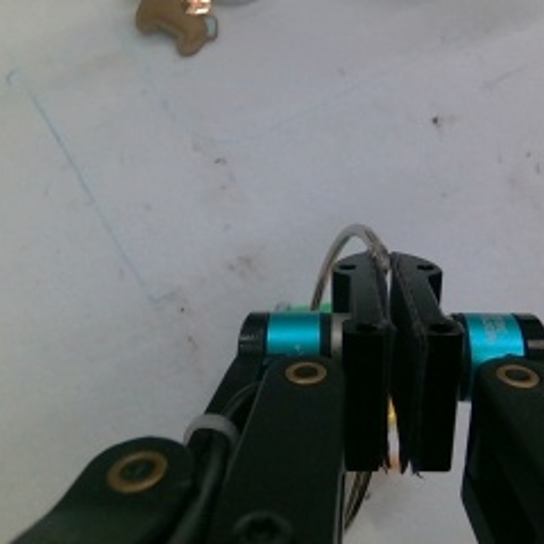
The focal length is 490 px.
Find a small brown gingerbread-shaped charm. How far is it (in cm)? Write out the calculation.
Pixel: (196, 30)
Edge pixels: (139, 28), (216, 28)
Apparent span = 216 - 139 = 77 px
Physical span: about 4.0 cm
Depth = focal length * physical span / apparent span = 490 * 4.0 / 77 = 25.5 cm
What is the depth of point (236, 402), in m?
0.075
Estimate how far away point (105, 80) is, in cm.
25.1
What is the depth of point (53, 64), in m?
0.251
